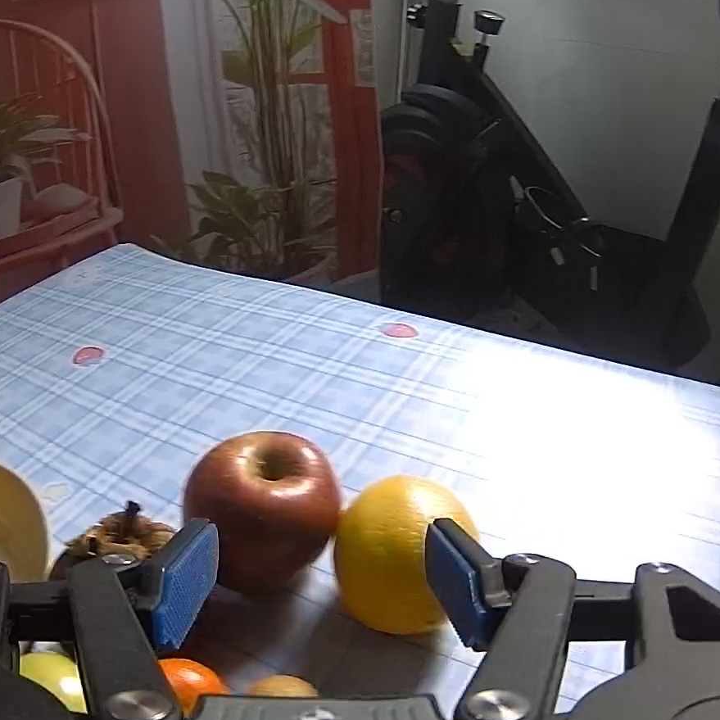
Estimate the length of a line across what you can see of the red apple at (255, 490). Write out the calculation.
Physical size ~ 5.6 cm
Edges: (227, 439), (302, 572)
Apparent size = sqrt((302 - 227)**2 + (572 - 439)**2) = 153 px
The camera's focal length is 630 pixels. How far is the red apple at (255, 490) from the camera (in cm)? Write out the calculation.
Distance = focal length * physical size / apparent size = 630 * 5.6 / 153 = 23.1 cm
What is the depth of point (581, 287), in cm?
93.5
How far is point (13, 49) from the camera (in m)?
0.71
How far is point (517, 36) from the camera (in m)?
1.14
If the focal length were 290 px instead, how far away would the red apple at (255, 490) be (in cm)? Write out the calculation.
Distance = focal length * physical size / apparent size = 290 * 5.6 / 153 = 10.6 cm
